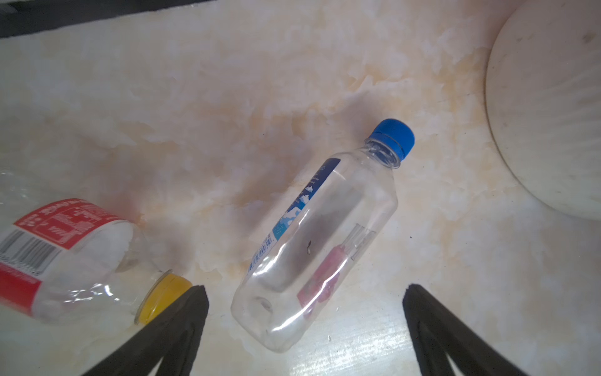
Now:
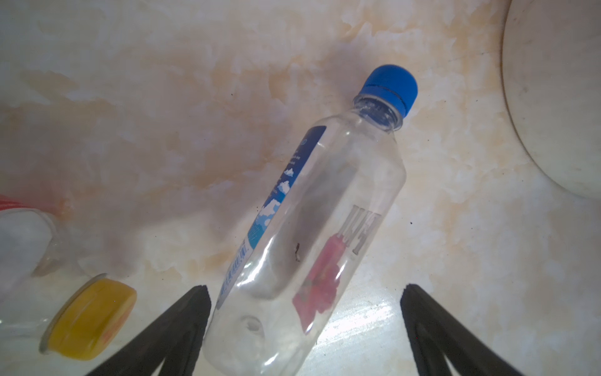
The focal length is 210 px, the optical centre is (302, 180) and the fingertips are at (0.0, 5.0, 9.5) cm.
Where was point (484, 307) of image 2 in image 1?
[482, 316]
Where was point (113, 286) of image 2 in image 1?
[179, 279]
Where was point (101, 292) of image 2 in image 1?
[172, 282]
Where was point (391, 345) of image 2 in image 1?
[396, 346]
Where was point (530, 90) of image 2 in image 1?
[509, 125]
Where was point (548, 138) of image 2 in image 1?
[529, 165]
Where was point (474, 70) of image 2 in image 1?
[461, 108]
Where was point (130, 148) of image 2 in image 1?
[188, 176]
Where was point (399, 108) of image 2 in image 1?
[398, 153]
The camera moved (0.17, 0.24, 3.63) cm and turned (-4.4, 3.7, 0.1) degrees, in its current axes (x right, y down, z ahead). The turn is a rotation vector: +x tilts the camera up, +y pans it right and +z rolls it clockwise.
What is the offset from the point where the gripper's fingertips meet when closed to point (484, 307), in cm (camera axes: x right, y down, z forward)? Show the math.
Match in image 1: (482, 316)
Lens distortion: small
With the camera's turn undone = (482, 316) rotated by (4.4, -3.7, -0.1) degrees = (453, 288)
Disparity in x = 453 - 484 = -31 px
Pixels from centre = 453 - 302 = 151 px
Depth = (focal length × move right - pixels from centre × move ahead) / disparity = (210 × 0.17 - 151 × 3.63) / (-31) = (35.7 - 548.13) / (-31) = -512.43 / (-31) = 16.5 cm
Right of the camera ≈ 14.3 cm
Down from the camera ≈ 9.4 cm
From the fingertips = (right, down, depth) - fingertips = (14.3, 9.4, 16.5) - (0.0, 5.0, 9.5) = (14.3, 4.4, 7.0) cm
Would closing now pinch that exact spot? no
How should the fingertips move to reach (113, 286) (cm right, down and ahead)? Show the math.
Match in image 1: (179, 279)
Lens distortion: small
With the camera's turn undone = (179, 279) rotated by (4.4, -3.7, -0.1) degrees = (165, 264)
Disparity in x = 165 - 113 = 52 px
Pixels from centre = 165 - 302 = -137 px
Depth = (focal length × move right - pixels from centre × move ahead) / disparity = (210 × 0.17 - (-137) × 3.63) / 52 = (35.7 - (-497.31)) / 52 = 533.01 / 52 = 10.3 cm
Right of the camera ≈ -9.3 cm
Down from the camera ≈ 4.9 cm
From the fingertips = (right, down, depth) - fingertips = (-9.3, 4.9, 10.3) - (0.0, 5.0, 9.5) = (-9.3, -0.1, 0.8) cm
Would closing now pinch that exact spot? no
